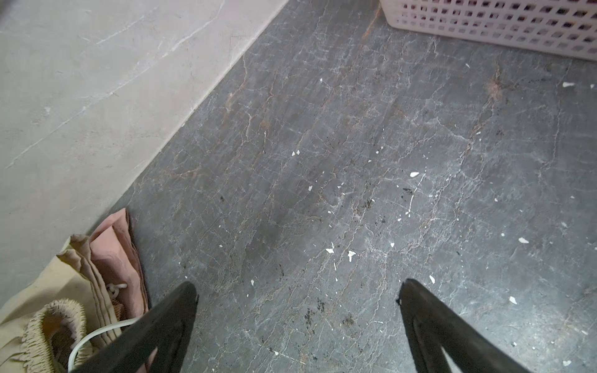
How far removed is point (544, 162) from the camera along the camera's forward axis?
200 mm

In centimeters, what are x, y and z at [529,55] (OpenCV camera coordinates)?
(24.8, -12.3, 22.2)

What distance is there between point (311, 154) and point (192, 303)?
219 mm

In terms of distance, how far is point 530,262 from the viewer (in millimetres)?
188

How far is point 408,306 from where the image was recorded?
3.44 inches

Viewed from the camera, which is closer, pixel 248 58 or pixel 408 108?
pixel 408 108

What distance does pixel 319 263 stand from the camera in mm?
251

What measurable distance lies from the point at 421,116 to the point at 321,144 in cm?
12.3

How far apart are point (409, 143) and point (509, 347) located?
0.194 metres

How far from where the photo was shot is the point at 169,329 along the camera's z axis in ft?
0.253

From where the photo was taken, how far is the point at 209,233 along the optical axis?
315mm

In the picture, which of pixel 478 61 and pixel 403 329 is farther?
pixel 478 61

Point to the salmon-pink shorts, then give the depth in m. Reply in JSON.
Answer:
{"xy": [113, 252], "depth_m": 0.339}

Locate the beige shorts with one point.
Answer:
(39,303)

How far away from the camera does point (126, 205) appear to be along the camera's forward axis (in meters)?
0.394

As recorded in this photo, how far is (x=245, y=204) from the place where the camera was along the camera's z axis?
30.4 cm

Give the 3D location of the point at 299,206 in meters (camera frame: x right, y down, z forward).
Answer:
(0.002, 0.034, 0.275)

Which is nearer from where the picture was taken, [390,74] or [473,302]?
[473,302]

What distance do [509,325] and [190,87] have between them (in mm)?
509
